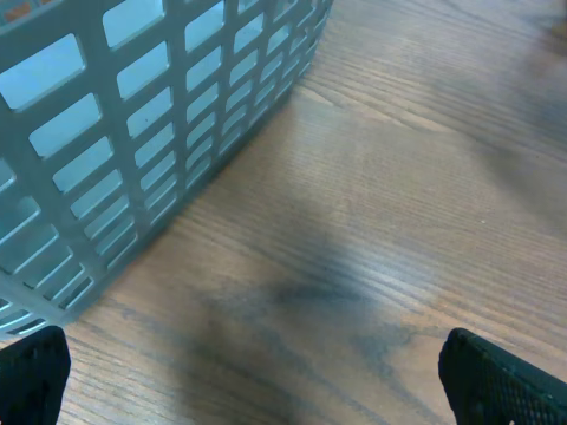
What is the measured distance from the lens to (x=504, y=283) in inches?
11.77

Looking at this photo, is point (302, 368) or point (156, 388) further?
point (302, 368)

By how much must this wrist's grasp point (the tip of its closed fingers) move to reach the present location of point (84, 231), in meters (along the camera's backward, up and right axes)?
(-0.088, 0.024, -0.090)

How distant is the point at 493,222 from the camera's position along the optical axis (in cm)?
32.7

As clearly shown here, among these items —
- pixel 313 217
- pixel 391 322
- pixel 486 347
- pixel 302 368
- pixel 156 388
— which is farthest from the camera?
pixel 313 217

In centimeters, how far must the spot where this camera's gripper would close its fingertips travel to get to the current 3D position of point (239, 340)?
16.2

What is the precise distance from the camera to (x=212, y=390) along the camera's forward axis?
9.08 inches

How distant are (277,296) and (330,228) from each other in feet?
0.229

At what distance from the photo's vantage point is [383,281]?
28.5cm

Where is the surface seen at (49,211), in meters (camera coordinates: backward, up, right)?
(-0.139, 0.000, -0.090)

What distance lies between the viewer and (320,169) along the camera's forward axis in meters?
0.327

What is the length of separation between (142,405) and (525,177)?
0.358 metres

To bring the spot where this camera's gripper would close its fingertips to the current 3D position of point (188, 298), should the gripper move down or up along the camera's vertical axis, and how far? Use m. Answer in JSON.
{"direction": "down", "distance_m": 0.024}

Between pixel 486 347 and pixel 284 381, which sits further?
pixel 284 381

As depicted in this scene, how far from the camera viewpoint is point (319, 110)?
1.190 feet

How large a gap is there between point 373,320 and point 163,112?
0.194 metres

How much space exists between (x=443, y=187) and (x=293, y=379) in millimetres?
205

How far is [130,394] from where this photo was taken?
8.72 inches

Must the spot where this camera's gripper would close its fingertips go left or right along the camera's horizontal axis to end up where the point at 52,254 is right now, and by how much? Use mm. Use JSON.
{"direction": "left", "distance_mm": 91}

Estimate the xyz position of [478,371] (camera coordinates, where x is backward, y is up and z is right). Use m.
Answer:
(-0.082, -0.033, 0.040)

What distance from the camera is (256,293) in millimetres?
265

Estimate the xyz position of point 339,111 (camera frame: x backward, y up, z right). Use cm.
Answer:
(-36.5, 9.5, 5.2)

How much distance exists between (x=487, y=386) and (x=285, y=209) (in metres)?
0.230

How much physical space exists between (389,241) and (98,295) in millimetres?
213

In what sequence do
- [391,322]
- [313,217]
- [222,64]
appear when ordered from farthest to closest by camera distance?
1. [313,217]
2. [391,322]
3. [222,64]

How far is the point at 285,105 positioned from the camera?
1.176ft
